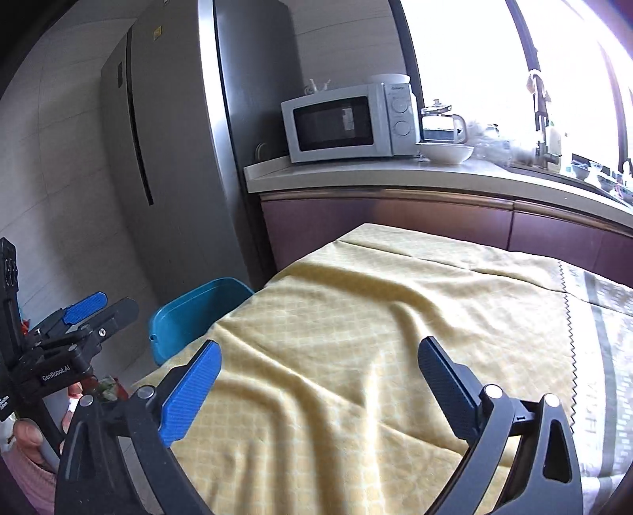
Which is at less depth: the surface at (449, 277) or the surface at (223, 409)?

The surface at (223, 409).

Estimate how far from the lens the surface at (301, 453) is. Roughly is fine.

13 cm.

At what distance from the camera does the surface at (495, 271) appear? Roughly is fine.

26 cm.

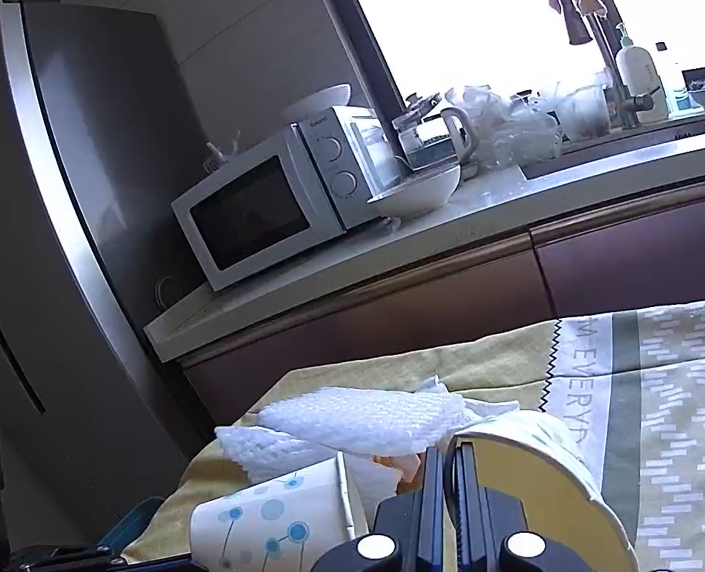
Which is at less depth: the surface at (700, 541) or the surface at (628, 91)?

The surface at (700, 541).

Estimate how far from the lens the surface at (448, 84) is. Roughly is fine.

117 cm.

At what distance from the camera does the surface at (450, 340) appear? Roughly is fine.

68 cm.

